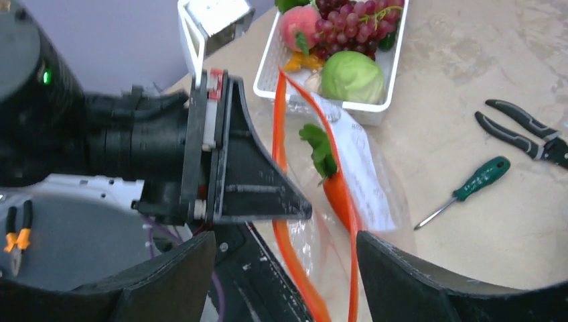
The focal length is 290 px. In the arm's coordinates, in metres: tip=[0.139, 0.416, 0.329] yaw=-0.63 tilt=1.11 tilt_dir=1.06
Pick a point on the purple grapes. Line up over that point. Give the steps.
Purple grapes: at (355, 20)
Going straight down, the gripper lands at: (333, 260)
Gap right in the image: about 0.062 m
Gap up in the image: about 0.334 m
Image right, in the arm's axes = (cos(yaw), sin(yaw)) = (cos(-0.63), sin(-0.63)) = (0.808, -0.589)
Image up, in the arm's axes = (-sin(yaw), cos(yaw)) = (0.589, 0.808)
Move = gap right * image right + gap up * image up = 0.062 * (0.808, -0.589) + 0.334 * (0.589, 0.808) = (0.247, 0.233) m
New position = tip + move = (0.139, 0.416) + (0.247, 0.233) = (0.386, 0.649) m
Distance to move = sqrt(0.247^2 + 0.233^2) = 0.340 m
Lined up to begin with (within 0.02 m)? 0.340 >= 0.02, so no
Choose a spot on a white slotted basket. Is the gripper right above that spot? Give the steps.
White slotted basket: at (365, 114)
Going straight down, the gripper lands at: (333, 260)
Gap right in the image: about 0.066 m
Gap up in the image: about 0.205 m
Image right, in the arm's axes = (cos(yaw), sin(yaw)) = (cos(-0.63), sin(-0.63)) = (0.808, -0.589)
Image up, in the arm's axes = (-sin(yaw), cos(yaw)) = (0.589, 0.808)
Move = gap right * image right + gap up * image up = 0.066 * (0.808, -0.589) + 0.205 * (0.589, 0.808) = (0.174, 0.127) m
New position = tip + move = (0.139, 0.416) + (0.174, 0.127) = (0.313, 0.543) m
Distance to move = sqrt(0.174^2 + 0.127^2) = 0.215 m
Lined up (within 0.02 m)? 0.215 >= 0.02, so no
